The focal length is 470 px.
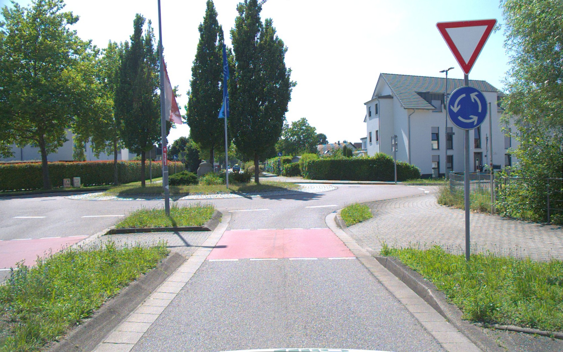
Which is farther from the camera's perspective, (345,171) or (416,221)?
(345,171)

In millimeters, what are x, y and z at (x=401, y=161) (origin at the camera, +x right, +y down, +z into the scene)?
(10608, -987, 43622)

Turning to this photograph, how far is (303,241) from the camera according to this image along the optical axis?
10.3 m

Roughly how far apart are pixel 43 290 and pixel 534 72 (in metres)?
11.2

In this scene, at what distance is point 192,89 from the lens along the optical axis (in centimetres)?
3426

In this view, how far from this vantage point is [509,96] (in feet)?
38.9

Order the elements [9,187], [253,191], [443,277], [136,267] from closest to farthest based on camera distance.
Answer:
[443,277]
[136,267]
[253,191]
[9,187]

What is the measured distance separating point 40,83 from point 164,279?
34.4 meters

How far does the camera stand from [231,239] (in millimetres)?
10728

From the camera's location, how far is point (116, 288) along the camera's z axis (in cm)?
547

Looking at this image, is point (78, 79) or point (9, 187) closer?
point (78, 79)

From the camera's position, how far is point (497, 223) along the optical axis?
36.6 feet

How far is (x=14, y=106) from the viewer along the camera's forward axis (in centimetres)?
3227

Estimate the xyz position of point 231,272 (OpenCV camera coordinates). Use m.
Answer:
(-0.84, 1.45, 7.28)

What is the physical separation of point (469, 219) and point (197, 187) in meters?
17.2

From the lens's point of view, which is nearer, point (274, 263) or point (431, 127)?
point (274, 263)

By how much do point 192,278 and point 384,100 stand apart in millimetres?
46766

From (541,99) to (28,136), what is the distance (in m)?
42.5

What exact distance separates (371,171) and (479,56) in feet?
123

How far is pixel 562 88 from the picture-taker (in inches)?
407

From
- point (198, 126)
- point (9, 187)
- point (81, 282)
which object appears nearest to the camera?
point (81, 282)

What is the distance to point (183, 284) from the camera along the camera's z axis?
649cm

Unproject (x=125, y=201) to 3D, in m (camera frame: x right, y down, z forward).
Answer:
(-7.67, 1.29, 22.56)
